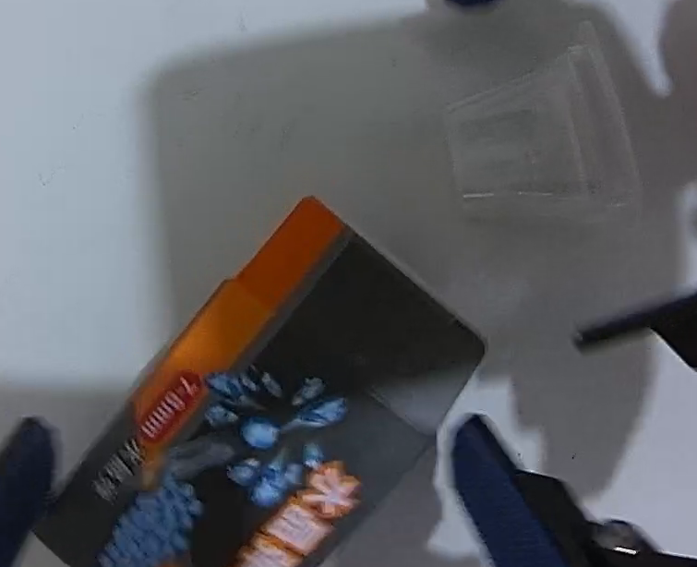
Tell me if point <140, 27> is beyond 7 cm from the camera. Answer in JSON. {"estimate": true}
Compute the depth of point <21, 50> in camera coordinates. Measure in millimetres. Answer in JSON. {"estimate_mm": 128}
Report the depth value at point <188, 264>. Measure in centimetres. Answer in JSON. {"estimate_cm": 12.7}
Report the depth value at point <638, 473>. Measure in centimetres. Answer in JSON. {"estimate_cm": 13.6}
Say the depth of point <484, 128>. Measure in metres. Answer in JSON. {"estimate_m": 0.138}
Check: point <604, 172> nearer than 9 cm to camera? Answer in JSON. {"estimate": false}
